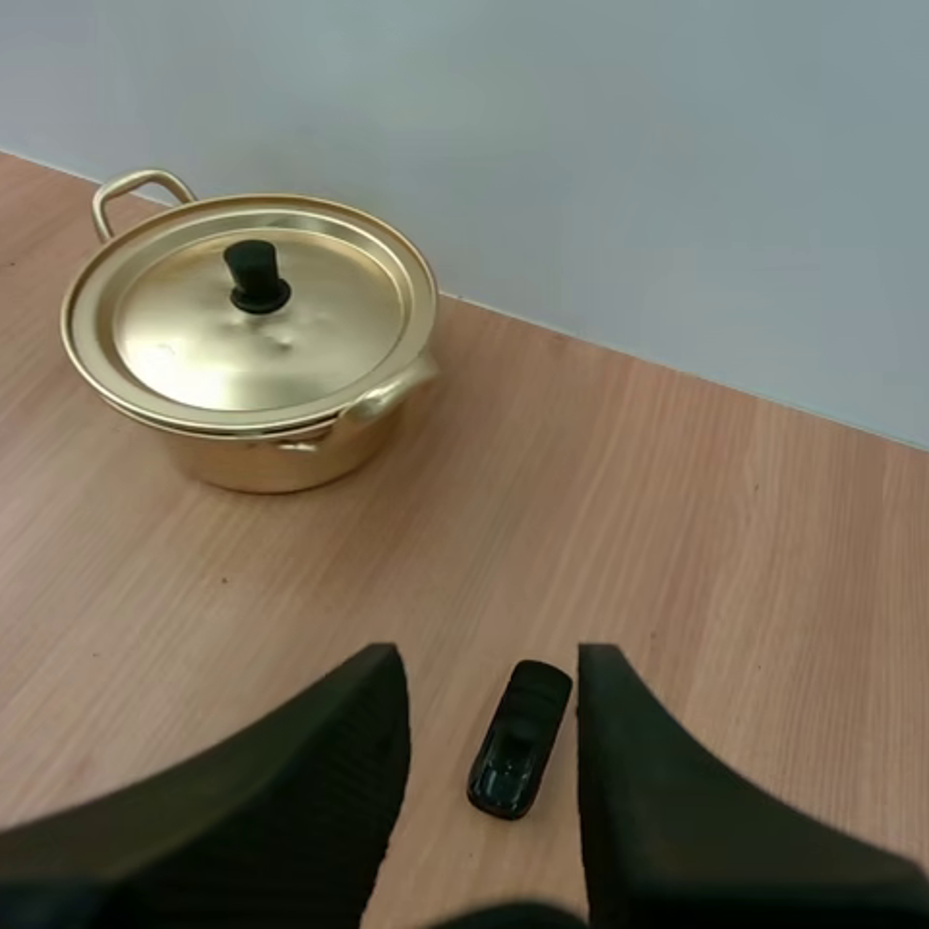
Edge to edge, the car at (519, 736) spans 1.1 inches.
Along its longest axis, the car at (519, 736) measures 2.6 inches.
